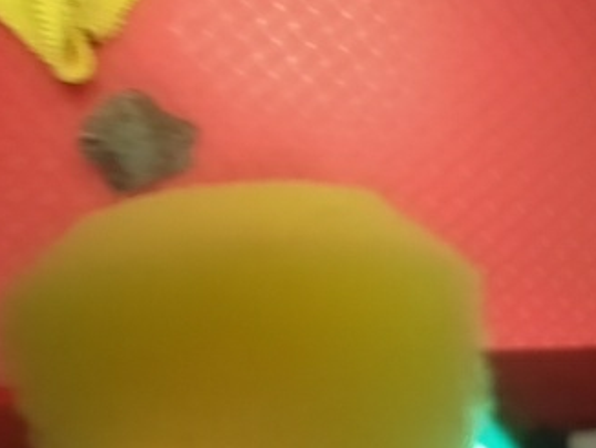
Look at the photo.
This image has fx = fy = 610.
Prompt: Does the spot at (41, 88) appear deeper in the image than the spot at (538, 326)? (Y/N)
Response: N

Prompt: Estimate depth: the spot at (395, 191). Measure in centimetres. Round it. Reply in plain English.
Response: Along the camera's viewing axis, the spot at (395, 191) is 22 cm out.

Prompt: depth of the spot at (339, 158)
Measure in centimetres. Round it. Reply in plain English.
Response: The estimated depth of the spot at (339, 158) from the camera is 22 cm.

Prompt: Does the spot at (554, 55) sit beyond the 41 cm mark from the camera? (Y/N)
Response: N

